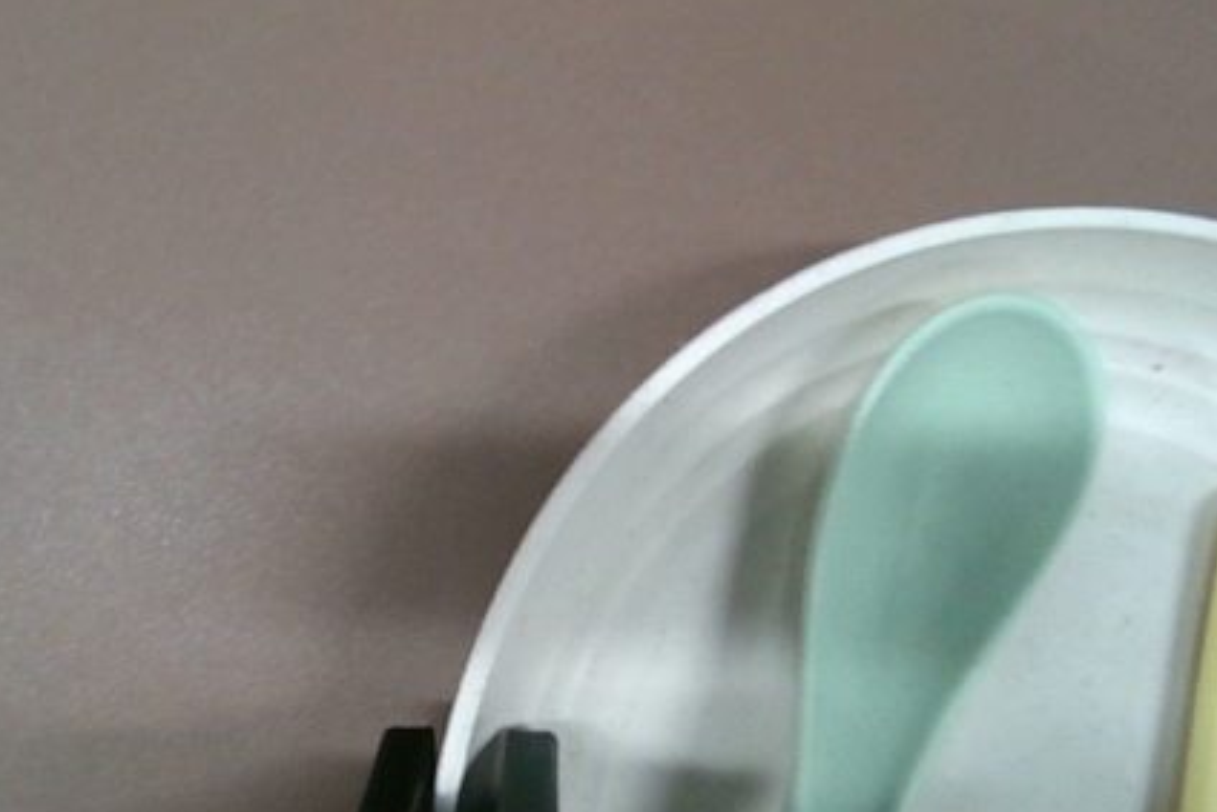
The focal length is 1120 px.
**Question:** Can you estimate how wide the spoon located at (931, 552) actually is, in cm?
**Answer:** The spoon located at (931, 552): about 3.3 centimetres.

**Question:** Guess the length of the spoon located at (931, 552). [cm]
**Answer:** Roughly 8.7 centimetres at its longest.

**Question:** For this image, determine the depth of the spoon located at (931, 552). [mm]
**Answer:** About 174 millimetres from the camera.

